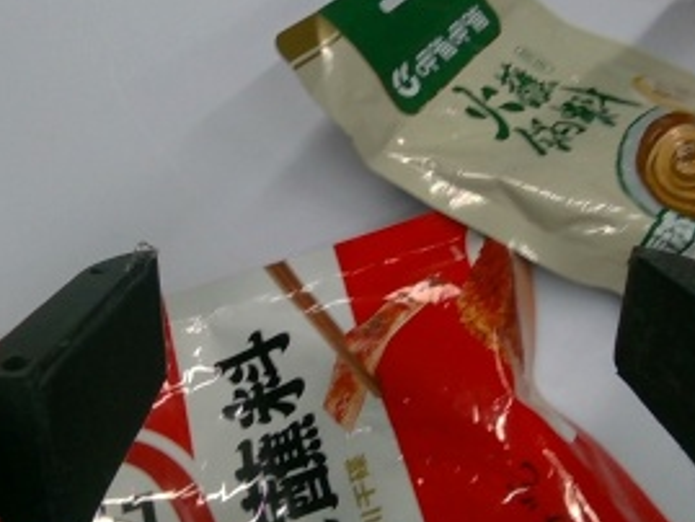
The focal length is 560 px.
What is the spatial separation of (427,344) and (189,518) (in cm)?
8.1

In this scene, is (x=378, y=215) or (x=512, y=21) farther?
(x=512, y=21)

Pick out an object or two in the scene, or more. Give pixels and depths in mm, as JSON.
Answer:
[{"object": "red sachet", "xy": [404, 450], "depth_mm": 149}]

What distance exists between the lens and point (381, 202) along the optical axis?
0.205m

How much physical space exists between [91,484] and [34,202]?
17.2cm

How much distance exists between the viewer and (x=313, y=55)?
178 millimetres

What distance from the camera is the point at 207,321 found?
0.179m

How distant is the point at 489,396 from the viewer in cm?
14.7

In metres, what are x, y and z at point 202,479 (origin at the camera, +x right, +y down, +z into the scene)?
(-0.041, 0.062, 0.159)

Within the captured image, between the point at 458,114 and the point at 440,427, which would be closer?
the point at 440,427

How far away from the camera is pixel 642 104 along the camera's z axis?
0.201 metres

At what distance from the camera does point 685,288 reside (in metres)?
0.079

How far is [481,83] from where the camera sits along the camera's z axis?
209 millimetres

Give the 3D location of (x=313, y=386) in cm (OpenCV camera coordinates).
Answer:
(-1.0, 3.6, 16.2)

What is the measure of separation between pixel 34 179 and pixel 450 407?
7.12 inches

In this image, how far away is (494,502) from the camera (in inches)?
5.45

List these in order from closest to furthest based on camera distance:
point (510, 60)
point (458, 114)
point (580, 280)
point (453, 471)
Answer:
point (453, 471) → point (580, 280) → point (458, 114) → point (510, 60)

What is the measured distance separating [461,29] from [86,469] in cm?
20.4
